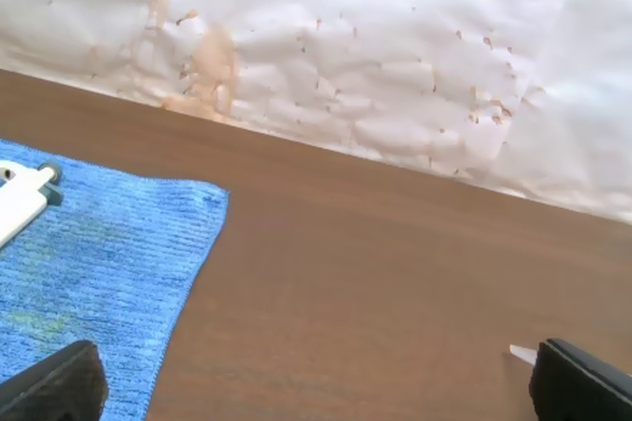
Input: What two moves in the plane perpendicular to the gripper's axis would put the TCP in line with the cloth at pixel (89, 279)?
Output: Left: 162 mm and down: 119 mm.
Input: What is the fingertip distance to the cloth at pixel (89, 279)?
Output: Roughly 269 mm.
